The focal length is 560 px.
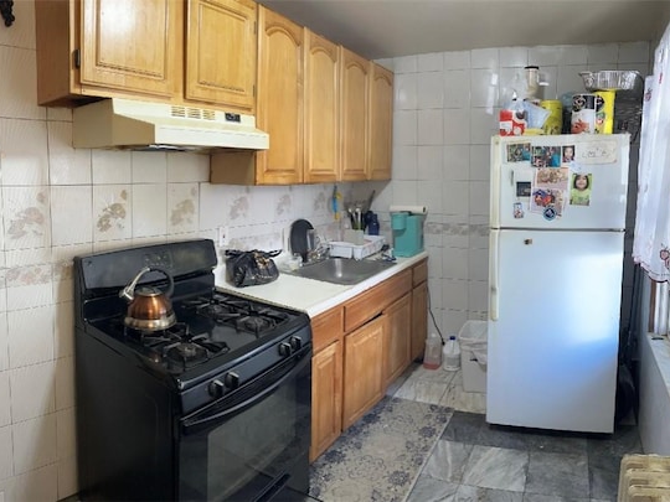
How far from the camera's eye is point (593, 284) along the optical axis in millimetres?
2689

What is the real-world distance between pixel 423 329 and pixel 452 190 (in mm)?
950

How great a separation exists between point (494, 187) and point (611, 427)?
4.22ft

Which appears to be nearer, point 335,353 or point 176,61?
point 176,61

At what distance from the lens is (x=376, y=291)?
292cm

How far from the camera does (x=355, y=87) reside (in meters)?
3.22

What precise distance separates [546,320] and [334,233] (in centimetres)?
147

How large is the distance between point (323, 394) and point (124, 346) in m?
0.97

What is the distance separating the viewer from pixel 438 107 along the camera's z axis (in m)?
3.70

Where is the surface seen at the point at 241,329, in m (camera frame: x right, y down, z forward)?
(-0.34, 0.28, 2.02)

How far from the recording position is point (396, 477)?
96.1 inches

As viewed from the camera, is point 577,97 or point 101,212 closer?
point 101,212

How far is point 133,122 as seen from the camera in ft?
5.68

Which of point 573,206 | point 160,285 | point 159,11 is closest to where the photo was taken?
point 159,11

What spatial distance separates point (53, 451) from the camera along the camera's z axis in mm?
2050

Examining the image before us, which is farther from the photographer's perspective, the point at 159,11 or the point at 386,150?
the point at 386,150

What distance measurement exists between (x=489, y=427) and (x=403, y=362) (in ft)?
2.20

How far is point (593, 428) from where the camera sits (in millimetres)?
2764

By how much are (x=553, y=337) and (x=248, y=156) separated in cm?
169

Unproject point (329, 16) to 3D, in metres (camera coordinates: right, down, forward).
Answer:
(-0.03, -1.20, 2.88)

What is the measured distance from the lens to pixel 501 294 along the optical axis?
2.80 meters

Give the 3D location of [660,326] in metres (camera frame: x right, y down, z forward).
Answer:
(1.54, 0.36, 2.69)

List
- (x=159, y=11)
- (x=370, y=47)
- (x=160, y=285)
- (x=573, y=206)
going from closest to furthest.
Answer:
(x=159, y=11) < (x=160, y=285) < (x=573, y=206) < (x=370, y=47)
